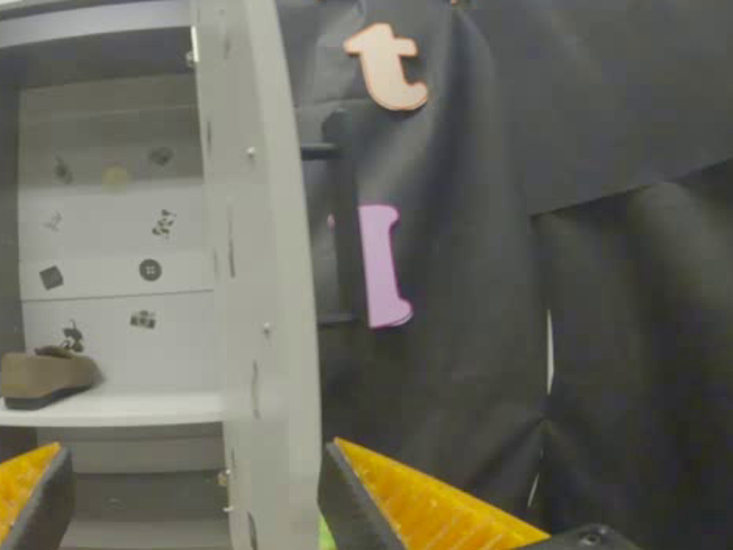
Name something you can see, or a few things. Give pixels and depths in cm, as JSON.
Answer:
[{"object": "shoe cabinet", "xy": [91, 264], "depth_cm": 76.2}, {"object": "shelf", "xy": [113, 411], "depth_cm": 57.3}]

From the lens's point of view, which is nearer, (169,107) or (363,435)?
(169,107)

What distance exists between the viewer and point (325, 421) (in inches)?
45.15

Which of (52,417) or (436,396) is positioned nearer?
(52,417)

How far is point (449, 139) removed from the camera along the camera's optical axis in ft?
4.052

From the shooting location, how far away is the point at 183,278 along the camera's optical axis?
806 mm

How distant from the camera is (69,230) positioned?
2.477 feet

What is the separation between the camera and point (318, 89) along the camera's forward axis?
117.3 cm

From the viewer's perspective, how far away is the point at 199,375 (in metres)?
0.806

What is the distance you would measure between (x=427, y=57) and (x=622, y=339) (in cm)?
90.7

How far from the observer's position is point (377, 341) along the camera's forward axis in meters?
1.184

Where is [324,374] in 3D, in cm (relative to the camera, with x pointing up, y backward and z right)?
(-25.7, -114.6, -8.8)

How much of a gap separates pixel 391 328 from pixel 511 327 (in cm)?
31.0

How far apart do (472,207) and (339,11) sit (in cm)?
67.4

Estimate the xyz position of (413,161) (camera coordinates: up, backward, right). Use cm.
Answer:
(30.4, -120.6, 12.4)

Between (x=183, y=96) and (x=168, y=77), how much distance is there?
56 mm

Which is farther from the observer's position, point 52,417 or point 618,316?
point 618,316

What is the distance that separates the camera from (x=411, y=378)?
3.960 feet
